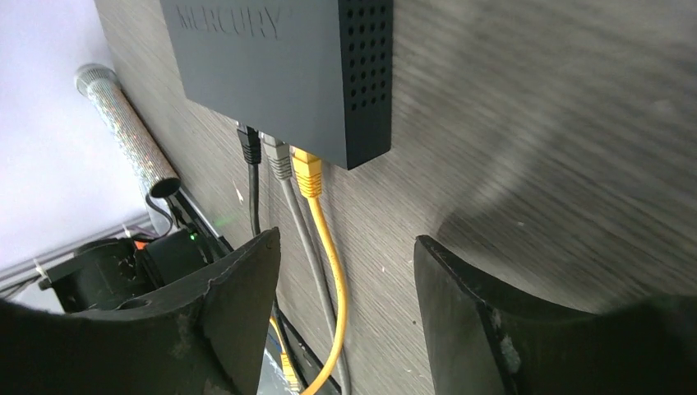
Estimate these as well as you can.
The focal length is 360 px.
Question: Measure how far point <593, 51> and point <473, 214> are from each other. Measure in m.
Answer: 0.063 metres

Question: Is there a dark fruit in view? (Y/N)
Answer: N

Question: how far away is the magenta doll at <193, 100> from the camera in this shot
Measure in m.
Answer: no magenta doll visible

Question: Now determine: the switch at <271, 66> or point <249, 260>, which is farther from the camera?
Answer: the switch at <271, 66>

